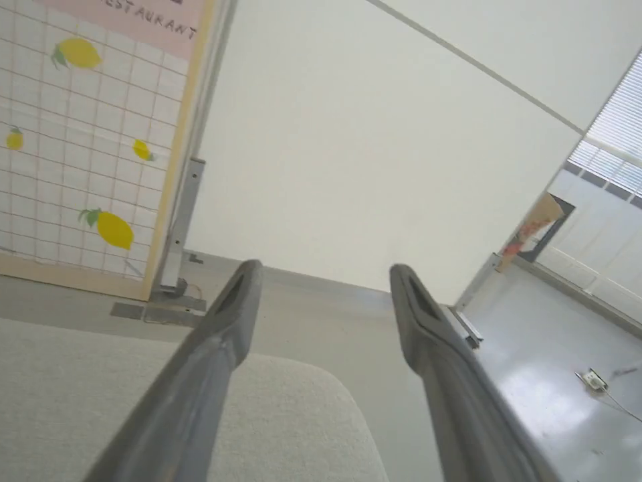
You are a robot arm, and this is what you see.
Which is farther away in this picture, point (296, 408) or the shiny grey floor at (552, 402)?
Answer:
The shiny grey floor at (552, 402).
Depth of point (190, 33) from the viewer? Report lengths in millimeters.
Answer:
588 millimeters.
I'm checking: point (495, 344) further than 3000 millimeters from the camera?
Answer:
No.
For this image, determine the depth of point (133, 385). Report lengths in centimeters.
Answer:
31.4 centimeters.
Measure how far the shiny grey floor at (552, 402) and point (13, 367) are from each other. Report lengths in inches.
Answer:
59.8 inches.
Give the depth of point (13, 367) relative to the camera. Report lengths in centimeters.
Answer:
28.2 centimeters.
